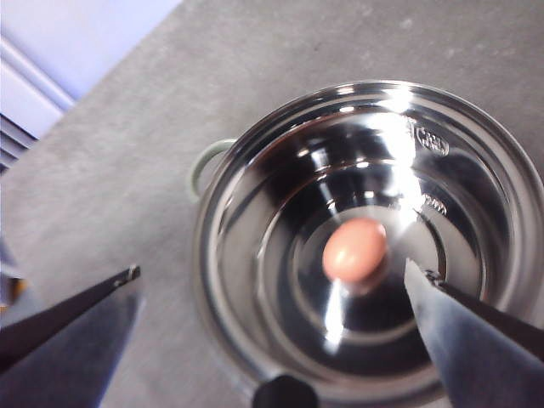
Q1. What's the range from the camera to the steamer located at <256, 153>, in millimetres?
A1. 319 mm.

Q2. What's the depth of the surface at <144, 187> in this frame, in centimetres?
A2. 53.3 cm.

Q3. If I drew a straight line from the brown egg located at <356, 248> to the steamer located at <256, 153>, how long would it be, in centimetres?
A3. 11.2 cm.

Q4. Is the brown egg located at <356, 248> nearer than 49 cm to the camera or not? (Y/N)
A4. Y.

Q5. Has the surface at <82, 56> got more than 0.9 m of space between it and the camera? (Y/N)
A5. Y.

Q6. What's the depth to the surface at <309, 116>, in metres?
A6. 0.315 m.

